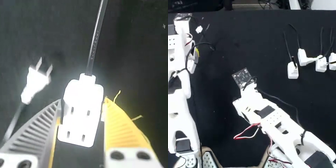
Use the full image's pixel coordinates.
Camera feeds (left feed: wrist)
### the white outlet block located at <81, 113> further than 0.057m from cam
Yes

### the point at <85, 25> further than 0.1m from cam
Yes

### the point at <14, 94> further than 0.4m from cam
No

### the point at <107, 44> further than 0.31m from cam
No

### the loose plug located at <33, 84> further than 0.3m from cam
No

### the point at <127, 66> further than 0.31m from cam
No

